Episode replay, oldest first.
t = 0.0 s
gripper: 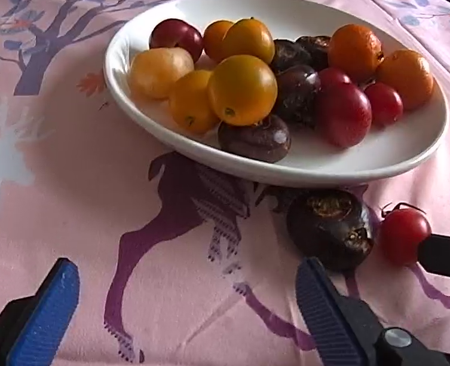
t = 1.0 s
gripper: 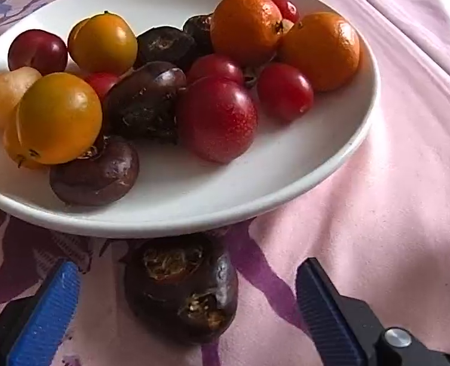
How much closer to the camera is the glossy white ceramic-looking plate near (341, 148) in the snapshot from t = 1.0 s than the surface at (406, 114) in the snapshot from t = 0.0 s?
4.2 inches.

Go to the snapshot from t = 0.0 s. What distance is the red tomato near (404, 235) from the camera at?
~6.6 inches.

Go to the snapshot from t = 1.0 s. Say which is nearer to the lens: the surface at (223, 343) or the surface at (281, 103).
The surface at (223, 343).

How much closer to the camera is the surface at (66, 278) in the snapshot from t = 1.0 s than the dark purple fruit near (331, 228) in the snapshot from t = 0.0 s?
2.6 inches.

